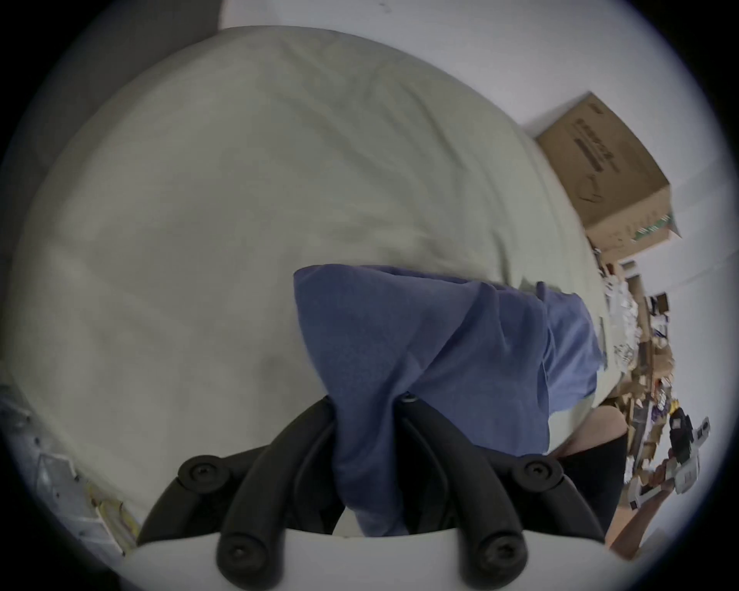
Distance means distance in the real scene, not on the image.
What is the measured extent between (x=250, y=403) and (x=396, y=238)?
0.549ft

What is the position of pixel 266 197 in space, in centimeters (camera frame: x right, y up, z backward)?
(-8.1, 7.8, -15.0)

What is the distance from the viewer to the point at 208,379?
108 mm

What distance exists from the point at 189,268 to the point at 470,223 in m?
0.273

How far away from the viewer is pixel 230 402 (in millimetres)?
110

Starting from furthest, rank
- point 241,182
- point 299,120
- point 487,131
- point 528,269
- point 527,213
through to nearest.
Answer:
1. point 487,131
2. point 527,213
3. point 528,269
4. point 299,120
5. point 241,182

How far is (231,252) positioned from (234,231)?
1.7 cm

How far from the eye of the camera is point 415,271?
17.8cm

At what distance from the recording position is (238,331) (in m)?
0.123

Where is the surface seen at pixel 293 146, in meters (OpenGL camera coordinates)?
(-0.073, 0.145, -0.171)

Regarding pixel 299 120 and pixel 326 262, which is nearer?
pixel 326 262

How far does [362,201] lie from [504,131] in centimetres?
67.1

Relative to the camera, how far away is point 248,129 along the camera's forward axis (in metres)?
0.158

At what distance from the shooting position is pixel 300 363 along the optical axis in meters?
0.132

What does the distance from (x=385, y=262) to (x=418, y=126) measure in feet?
0.812

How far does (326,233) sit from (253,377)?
0.114m

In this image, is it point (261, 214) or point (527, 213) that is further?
point (527, 213)

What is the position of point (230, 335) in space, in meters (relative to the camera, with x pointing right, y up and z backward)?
(-0.089, -0.025, -0.120)

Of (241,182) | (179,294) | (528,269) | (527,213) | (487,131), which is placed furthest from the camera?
(487,131)

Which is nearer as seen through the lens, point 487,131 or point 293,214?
point 293,214

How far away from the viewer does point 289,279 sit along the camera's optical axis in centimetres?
14.3

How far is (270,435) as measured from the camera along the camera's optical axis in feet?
0.370

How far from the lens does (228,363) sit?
0.116 metres
